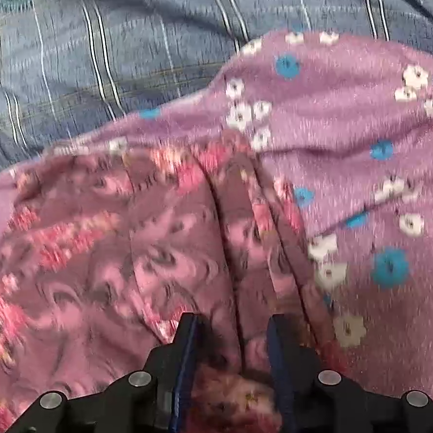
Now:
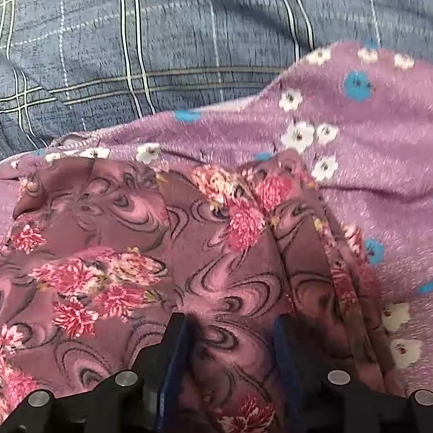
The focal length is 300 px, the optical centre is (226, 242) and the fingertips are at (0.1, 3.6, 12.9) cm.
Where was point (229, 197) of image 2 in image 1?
[178, 164]
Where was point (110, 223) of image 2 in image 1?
[89, 199]
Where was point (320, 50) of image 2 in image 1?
[253, 42]
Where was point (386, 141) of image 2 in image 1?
[319, 108]
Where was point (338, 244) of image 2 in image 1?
[264, 189]
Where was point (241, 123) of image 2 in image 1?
[192, 113]
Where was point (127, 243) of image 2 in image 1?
[101, 211]
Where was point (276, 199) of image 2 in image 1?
[213, 161]
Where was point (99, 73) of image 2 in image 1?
[76, 87]
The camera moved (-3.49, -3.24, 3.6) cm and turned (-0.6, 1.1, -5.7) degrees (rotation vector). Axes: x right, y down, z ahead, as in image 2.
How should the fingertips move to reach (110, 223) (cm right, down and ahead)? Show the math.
Match in image 1: (89, 199)
Lens distortion: too large to triangulate
Estimated depth ≈ 15.4 cm
Right of the camera ≈ -6.3 cm
Down from the camera ≈ -1.1 cm
Offset = (right, down, depth) − fingertips = (-6.3, -1.1, 15.4) − (0.1, 3.6, 12.9) = (-6.4, -4.7, 2.5) cm
Would the fingertips close on that exact spot? no
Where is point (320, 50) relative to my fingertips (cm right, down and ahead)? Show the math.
Match in image 1: (253, 42)
Lens distortion: too large to triangulate
Estimated depth ≈ 19.2 cm
Right of the camera ≈ 7.4 cm
Down from the camera ≈ -15.1 cm
Offset = (right, down, depth) − fingertips = (7.4, -15.1, 19.2) − (0.1, 3.6, 12.9) = (7.3, -18.7, 6.3) cm
Would the fingertips close on that exact spot? no
